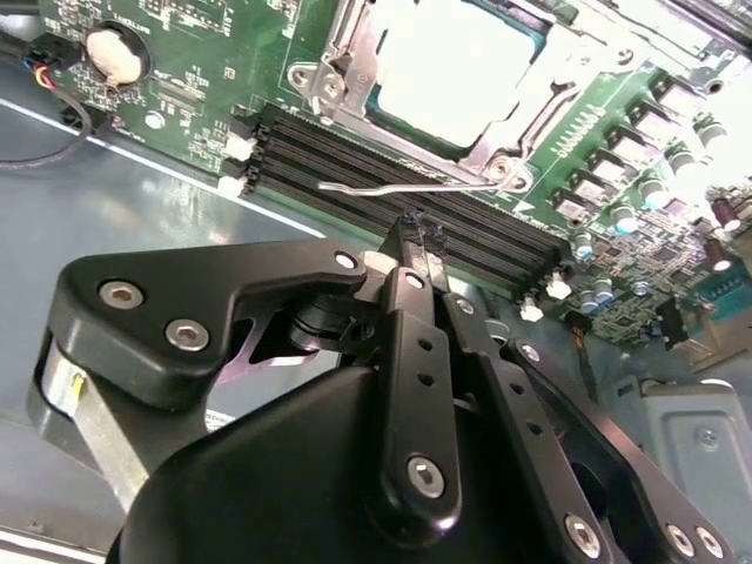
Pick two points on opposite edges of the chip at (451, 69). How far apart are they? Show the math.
Actual size: about 4.6 cm
Edge pixels: (387, 41), (514, 97)
Apparent size = sqrt((514 - 387)^2 + (97 - 41)^2) = 139 px
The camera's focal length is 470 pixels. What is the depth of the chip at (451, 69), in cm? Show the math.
Distance = focal length * actual size / apparent size = 470 * 4.6 / 139 = 15.6 cm
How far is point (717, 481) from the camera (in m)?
0.169
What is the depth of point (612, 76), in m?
0.152
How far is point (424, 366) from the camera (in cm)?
8.5
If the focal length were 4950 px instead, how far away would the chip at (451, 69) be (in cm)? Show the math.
Distance = focal length * actual size / apparent size = 4950 * 4.6 / 139 = 163.8 cm
